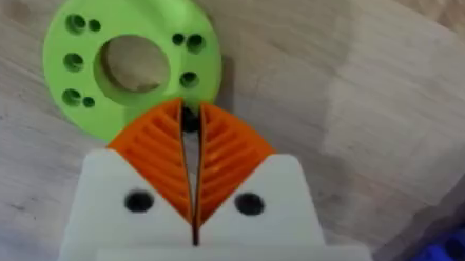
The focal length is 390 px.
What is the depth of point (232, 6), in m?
0.199
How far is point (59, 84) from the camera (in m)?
0.196
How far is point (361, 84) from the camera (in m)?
0.214
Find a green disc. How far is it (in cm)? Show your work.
Pixel: (133, 4)
Edges: (47, 80), (209, 25)
Span in the image = sqrt((209 - 47)^2 + (80 - 25)^2) = 171 px
True span ≈ 8.6 cm
Depth = focal length * true span / span in the image = 390 * 8.6 / 171 = 19.6 cm
